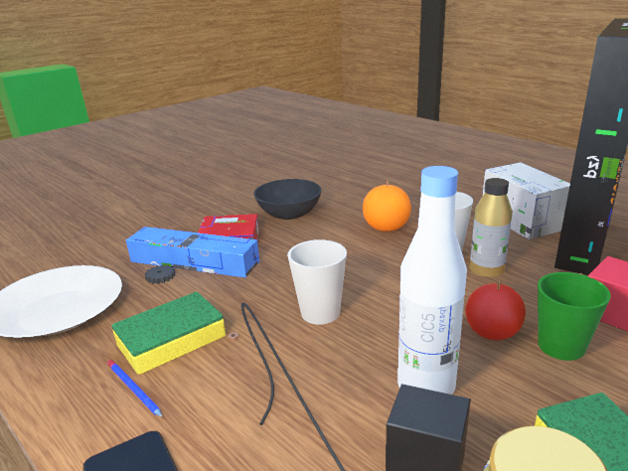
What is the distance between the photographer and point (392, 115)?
151.7 cm

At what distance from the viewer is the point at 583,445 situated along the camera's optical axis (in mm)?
290

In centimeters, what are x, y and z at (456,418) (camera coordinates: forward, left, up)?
(41.4, -11.2, -14.4)

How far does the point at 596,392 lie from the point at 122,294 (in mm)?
591

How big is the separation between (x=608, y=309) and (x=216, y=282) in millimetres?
503

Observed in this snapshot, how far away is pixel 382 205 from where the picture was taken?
82.9cm

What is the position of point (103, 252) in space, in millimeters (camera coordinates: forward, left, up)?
(855, 326, -27)

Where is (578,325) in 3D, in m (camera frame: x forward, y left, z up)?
(0.537, -0.272, -0.092)

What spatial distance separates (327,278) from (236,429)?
19.4 cm

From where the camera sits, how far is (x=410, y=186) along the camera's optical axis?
1.040 meters

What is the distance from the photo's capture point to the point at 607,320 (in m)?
0.618

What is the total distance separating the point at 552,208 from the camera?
0.809m

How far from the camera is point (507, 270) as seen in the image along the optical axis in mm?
741

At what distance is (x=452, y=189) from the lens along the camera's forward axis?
0.443m

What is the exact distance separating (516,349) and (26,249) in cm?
74.8

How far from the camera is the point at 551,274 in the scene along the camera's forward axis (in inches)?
23.00
